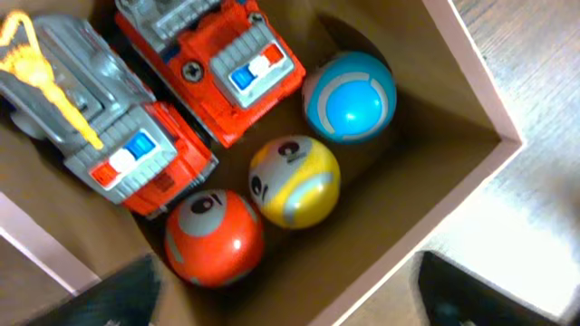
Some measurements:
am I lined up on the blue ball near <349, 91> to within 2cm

nope

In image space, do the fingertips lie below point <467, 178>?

yep

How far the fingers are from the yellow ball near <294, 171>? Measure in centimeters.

7.6cm

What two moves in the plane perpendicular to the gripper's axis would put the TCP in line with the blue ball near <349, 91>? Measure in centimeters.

3.3cm right and 3.6cm up

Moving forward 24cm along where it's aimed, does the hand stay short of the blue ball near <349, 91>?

nope

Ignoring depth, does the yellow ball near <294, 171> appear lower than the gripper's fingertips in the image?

nope

